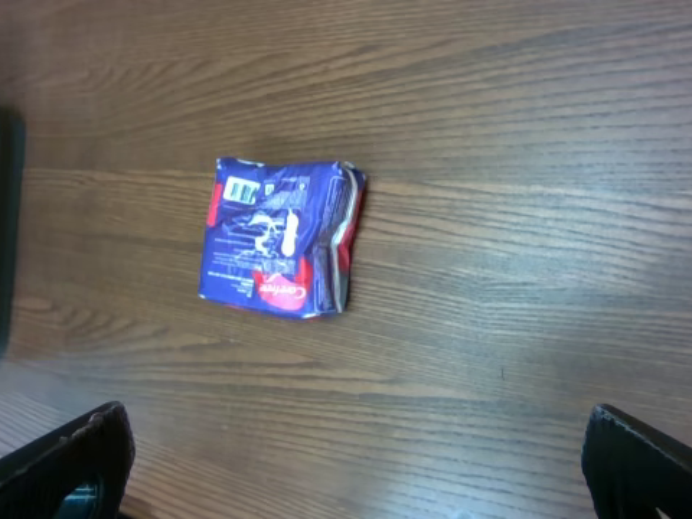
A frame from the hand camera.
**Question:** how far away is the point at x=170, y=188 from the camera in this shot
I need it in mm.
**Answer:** Estimated at 500 millimeters.

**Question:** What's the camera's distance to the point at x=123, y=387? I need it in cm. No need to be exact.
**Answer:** It's 51 centimeters away.

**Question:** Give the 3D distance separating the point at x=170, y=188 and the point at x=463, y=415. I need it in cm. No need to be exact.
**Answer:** Roughly 37 centimeters in a straight line.

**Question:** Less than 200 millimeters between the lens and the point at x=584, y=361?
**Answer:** No.

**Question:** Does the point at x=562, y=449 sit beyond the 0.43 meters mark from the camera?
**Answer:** No.

